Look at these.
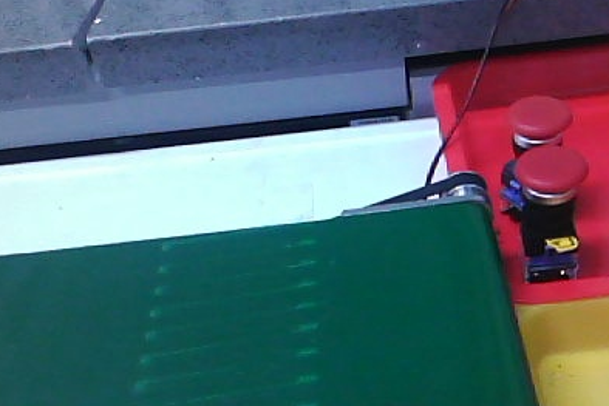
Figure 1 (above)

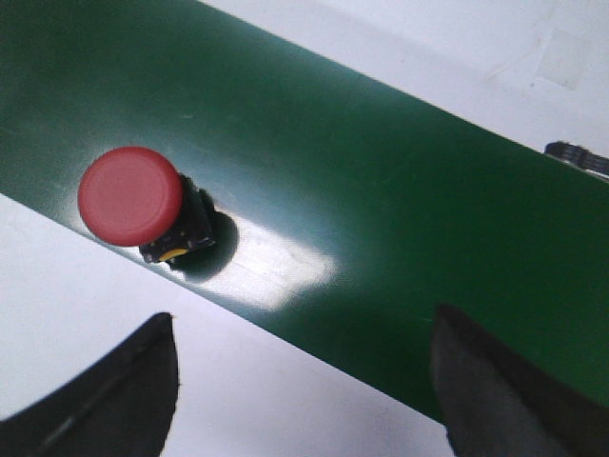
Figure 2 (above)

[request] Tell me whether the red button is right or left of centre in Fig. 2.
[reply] left
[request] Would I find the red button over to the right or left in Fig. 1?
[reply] right
